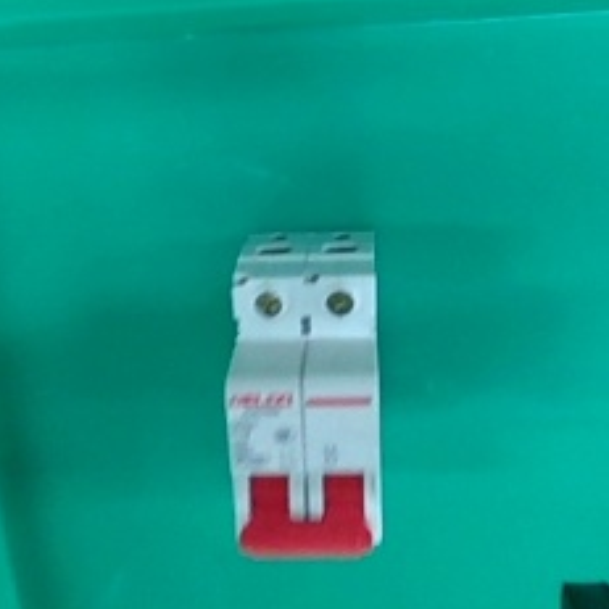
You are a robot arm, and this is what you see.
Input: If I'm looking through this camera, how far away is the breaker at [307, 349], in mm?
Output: Approximately 247 mm.
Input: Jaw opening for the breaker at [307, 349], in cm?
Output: Approximately 3.4 cm.
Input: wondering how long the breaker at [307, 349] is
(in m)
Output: Approximately 0.082 m.
